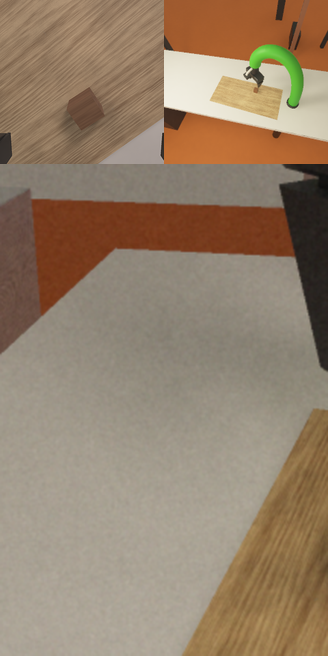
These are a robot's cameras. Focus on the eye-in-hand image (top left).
Question: What's the distance to the block at pixel (x=85, y=109) from the camera position (mm)? Answer in a sentence.
Answer: Measured from the camera, the block at pixel (x=85, y=109) is 229 mm away.

Question: How far does point (x=86, y=23) lie from the point of view of this shot (mm)? Tell me briefly.
Answer: The camera depth at point (x=86, y=23) is 249 mm.

Question: Find the real distance, not the image one, between the block at pixel (x=85, y=109) and point (x=86, y=23). [mm] Answer in a sentence.
Answer: The 3D distance between the block at pixel (x=85, y=109) and point (x=86, y=23) comes to 103 mm.

Question: Is point (x=62, y=100) less than 120 mm out from the lens?
Answer: No

Question: How far is point (x=68, y=60) away from point (x=62, y=100) (mm)? Answer in a sentence.
Answer: Measured in 3D, the distance from point (x=68, y=60) to point (x=62, y=100) is 53 mm.

Question: Quick one: depth of point (x=74, y=57) (mm)? Answer in a sentence.
Answer: In this image, the depth of point (x=74, y=57) is roughly 256 mm.

Question: Based on this photo, what's the distance between point (x=108, y=6) and point (x=74, y=57) (mm)? Tell me briefly.
Answer: The distance from point (x=108, y=6) to point (x=74, y=57) is 73 mm.

